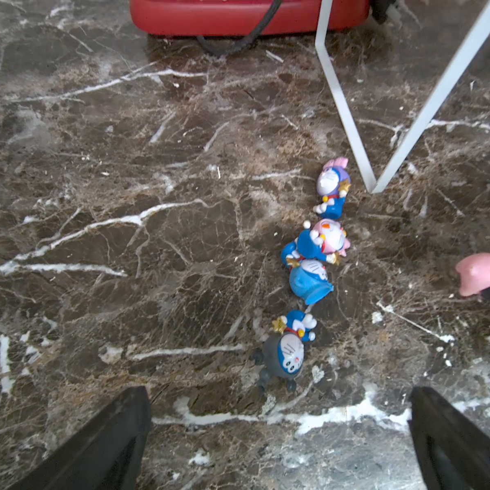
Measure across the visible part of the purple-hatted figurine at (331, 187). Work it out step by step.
Actual size ≈ 2.9 cm
Endpoints: (316, 186), (349, 189)
Size in the image = sqrt((349 - 316)^2 + (189 - 186)^2) = 33 px
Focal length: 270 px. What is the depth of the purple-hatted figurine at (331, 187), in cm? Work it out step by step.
Distance from the camera = focal length * actual size / size in the image = 270 * 2.9 / 33 = 23.7 cm
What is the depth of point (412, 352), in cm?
21.1
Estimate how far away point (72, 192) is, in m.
0.245
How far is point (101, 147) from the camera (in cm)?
26.4
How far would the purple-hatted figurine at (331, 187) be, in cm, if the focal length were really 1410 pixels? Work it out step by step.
Distance from the camera = focal length * actual size / size in the image = 1410 * 2.9 / 33 = 123.9 cm
